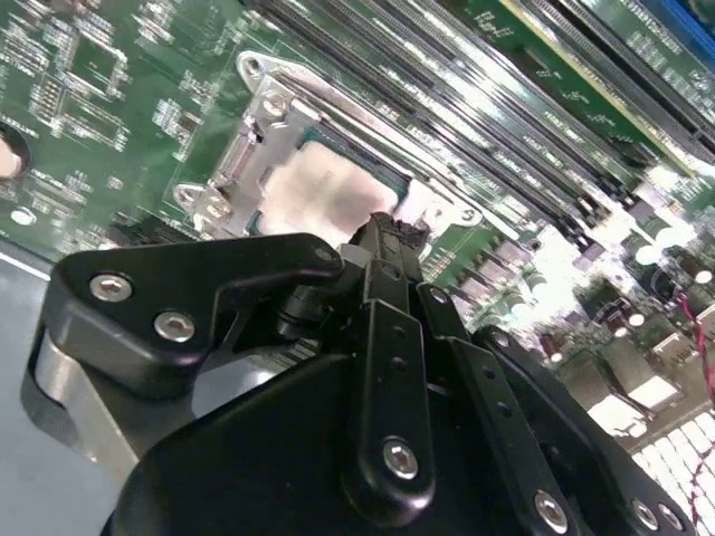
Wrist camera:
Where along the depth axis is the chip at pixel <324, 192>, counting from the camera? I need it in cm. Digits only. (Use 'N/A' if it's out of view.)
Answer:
16.1
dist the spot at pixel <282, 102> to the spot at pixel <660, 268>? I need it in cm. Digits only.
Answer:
15.9
